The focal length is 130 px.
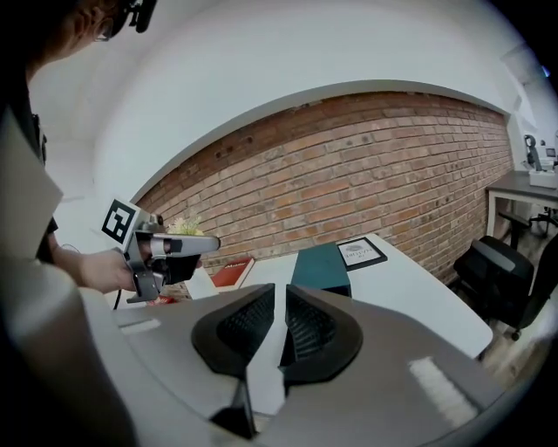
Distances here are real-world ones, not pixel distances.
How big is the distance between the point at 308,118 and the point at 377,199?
0.511 meters

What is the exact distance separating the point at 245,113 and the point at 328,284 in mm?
671

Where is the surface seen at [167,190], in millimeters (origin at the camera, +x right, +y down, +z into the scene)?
(-809, -213, 748)

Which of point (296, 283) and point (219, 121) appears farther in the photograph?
point (219, 121)

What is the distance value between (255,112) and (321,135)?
0.314 metres

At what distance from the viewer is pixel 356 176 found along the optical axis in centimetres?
55.1

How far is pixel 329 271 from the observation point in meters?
0.334

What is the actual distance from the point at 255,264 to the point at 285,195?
0.398 meters

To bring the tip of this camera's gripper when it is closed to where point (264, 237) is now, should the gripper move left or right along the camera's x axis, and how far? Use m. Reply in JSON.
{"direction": "left", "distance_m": 0.086}

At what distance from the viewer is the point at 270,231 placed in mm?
677

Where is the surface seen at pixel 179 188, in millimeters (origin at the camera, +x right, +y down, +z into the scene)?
(-678, -216, 726)

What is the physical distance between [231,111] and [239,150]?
0.200 m

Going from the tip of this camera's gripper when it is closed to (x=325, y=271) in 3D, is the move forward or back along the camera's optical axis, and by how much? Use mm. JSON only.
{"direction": "forward", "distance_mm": 232}

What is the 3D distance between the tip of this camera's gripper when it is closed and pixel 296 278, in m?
0.275

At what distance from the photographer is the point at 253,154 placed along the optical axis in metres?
0.609

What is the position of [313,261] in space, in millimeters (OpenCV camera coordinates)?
(102, 132, 413)

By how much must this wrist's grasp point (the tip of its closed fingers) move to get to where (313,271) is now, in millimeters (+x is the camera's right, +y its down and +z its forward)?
(97, 93, 251)

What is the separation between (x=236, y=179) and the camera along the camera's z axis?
64.9 centimetres

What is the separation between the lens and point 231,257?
755 mm

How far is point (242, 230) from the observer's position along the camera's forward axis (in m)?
0.704

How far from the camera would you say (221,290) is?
485 mm

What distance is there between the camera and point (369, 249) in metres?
0.456

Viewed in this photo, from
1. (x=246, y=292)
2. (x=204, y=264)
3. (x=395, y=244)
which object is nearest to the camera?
(x=246, y=292)

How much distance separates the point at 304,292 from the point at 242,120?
2.180 feet

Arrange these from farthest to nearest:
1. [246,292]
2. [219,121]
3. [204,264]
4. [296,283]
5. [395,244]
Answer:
[204,264] > [395,244] > [219,121] > [296,283] > [246,292]

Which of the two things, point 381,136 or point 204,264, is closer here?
point 381,136
